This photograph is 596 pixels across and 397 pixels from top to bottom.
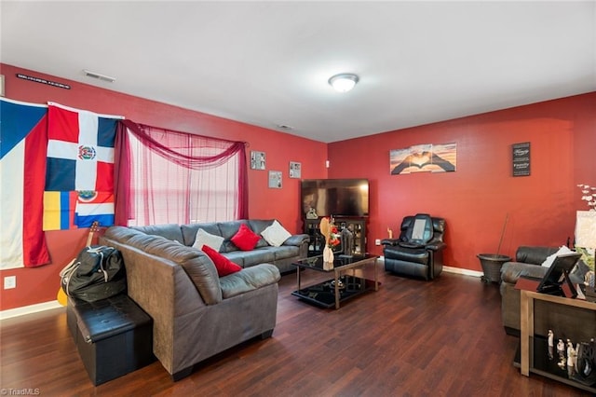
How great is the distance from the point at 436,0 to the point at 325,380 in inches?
111

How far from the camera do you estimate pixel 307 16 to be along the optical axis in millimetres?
2070

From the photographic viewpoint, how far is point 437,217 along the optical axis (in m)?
4.88

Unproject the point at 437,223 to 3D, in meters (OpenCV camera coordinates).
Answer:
(2.47, 0.44, 4.73)

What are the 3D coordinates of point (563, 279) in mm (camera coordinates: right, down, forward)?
(2095, 635, 2100)

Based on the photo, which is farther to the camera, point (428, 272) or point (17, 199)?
point (428, 272)

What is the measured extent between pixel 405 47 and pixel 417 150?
3035 millimetres

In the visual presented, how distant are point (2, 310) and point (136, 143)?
2316mm

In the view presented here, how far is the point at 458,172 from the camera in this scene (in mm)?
4691

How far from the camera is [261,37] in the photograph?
7.70ft

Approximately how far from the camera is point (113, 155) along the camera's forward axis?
139 inches

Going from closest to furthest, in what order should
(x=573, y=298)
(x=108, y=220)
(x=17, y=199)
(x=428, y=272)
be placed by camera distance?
(x=573, y=298)
(x=17, y=199)
(x=108, y=220)
(x=428, y=272)

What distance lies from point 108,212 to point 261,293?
2.52 metres

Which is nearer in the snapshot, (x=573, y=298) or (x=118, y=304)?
(x=573, y=298)

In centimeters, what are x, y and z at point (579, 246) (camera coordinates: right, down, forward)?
(212, 36, 201)

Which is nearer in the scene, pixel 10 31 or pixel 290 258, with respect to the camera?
pixel 10 31

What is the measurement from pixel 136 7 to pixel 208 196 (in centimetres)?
290

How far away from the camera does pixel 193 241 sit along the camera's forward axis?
3.96m

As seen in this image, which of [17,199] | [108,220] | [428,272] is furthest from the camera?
[428,272]

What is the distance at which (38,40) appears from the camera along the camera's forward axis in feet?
7.96

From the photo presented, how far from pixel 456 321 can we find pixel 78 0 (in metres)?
4.34

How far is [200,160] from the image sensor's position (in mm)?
4406

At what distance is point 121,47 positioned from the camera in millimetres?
2533
